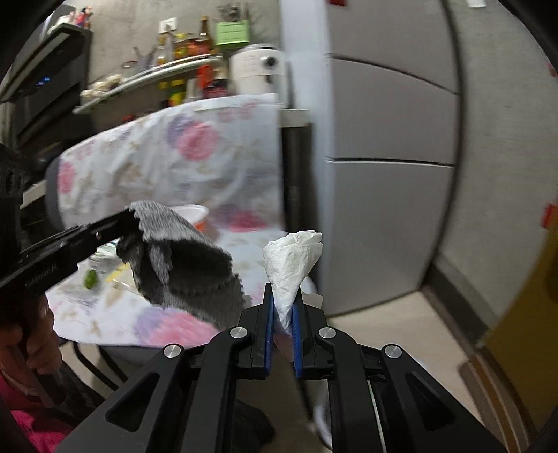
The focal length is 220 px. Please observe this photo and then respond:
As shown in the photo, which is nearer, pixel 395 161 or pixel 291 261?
pixel 291 261

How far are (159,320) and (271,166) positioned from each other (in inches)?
16.22

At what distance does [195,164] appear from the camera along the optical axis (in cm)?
48.8

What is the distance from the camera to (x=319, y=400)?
1.056 ft

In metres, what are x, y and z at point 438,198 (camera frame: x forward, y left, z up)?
(0.607, -0.562, 0.141)

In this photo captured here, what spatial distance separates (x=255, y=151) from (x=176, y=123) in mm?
228

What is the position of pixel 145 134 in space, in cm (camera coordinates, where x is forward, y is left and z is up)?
(43.9, 35.8, 27.4)

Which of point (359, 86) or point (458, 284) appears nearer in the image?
point (359, 86)

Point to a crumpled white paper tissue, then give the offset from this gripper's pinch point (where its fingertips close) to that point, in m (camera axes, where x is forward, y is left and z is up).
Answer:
[293,261], offset (-0.015, -0.006, 0.024)

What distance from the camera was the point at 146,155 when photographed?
45.1 centimetres

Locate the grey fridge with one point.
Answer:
(391, 174)

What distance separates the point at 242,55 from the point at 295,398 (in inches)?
47.03

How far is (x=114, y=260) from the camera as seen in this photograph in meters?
0.389

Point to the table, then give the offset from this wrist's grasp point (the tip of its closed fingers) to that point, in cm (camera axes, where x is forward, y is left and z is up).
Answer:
(105,324), offset (12.7, 30.6, -11.4)

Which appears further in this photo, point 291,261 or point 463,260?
point 463,260

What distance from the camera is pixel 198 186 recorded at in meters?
0.508

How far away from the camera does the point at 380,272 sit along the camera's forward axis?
0.728 m

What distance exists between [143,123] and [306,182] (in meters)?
0.535

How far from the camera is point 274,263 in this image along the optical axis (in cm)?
11.7

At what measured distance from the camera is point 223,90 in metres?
0.604
